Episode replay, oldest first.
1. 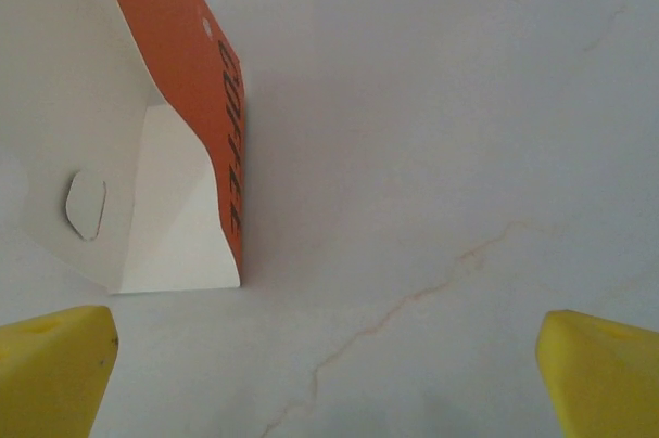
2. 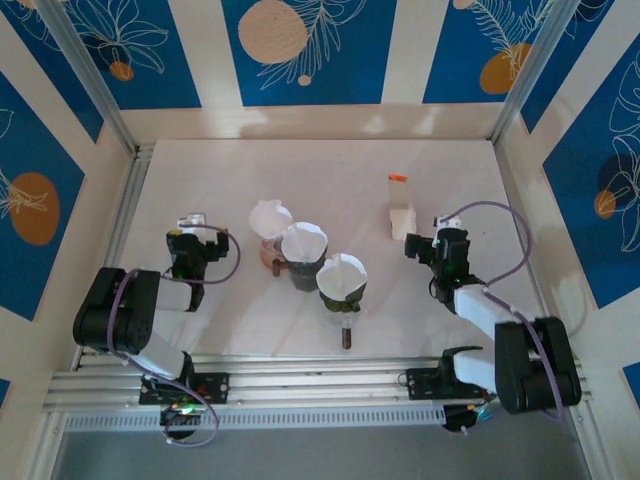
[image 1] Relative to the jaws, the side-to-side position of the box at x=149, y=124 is 9.2cm left.
